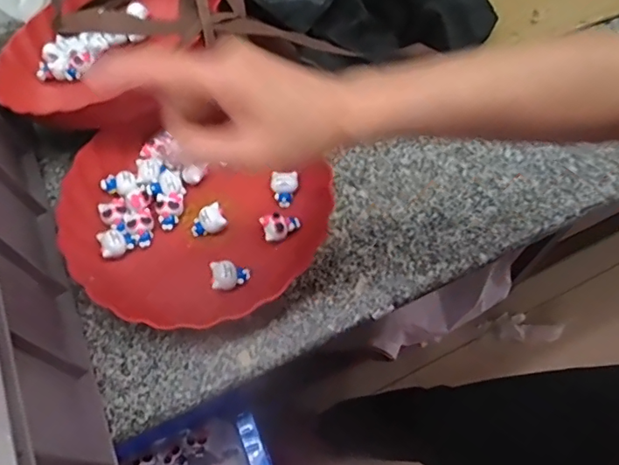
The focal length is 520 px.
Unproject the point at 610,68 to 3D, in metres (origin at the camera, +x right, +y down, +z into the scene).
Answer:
(0.166, -0.091, 0.285)

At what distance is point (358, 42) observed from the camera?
55.8 cm

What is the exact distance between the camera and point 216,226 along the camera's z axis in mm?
487

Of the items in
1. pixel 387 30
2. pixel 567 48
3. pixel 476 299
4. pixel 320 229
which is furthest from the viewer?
pixel 476 299

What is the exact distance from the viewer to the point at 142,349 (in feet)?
1.496

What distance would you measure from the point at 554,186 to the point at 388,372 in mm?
717

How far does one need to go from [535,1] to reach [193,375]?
0.573 metres

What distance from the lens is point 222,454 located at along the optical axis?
0.623 metres

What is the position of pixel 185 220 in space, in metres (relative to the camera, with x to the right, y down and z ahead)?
(-0.121, -0.012, 0.504)

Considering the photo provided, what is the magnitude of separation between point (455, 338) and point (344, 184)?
2.544ft

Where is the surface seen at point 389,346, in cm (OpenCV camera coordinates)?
(14.4, 20.6, 92.9)

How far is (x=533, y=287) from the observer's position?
3.978 ft

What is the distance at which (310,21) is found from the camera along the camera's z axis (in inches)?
22.70

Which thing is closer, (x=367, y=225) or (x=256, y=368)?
(x=256, y=368)

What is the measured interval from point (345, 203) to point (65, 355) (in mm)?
291

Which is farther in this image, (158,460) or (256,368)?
(158,460)

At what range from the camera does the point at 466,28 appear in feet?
1.831

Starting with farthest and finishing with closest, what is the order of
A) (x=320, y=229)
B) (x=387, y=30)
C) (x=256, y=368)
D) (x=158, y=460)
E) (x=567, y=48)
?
(x=158, y=460) > (x=387, y=30) > (x=320, y=229) > (x=256, y=368) > (x=567, y=48)

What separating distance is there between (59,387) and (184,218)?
183mm

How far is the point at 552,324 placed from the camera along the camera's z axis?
1198 mm

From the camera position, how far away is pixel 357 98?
297mm

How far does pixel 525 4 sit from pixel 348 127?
17.85 inches

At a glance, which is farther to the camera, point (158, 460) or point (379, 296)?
point (158, 460)
